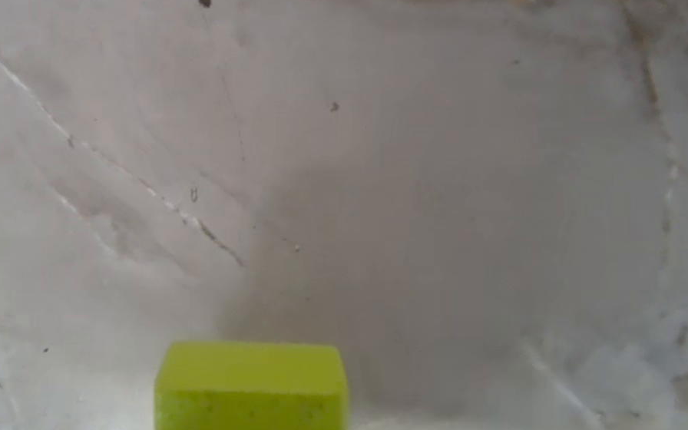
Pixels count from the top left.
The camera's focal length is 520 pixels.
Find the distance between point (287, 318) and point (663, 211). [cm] roughly 7.9 centimeters
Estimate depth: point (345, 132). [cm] roughly 11.1 centimeters
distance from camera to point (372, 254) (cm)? roughly 11.4 centimeters
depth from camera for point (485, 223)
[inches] roughly 4.5 inches
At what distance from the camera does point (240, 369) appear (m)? roughly 0.080 meters
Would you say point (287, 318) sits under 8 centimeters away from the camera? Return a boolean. false
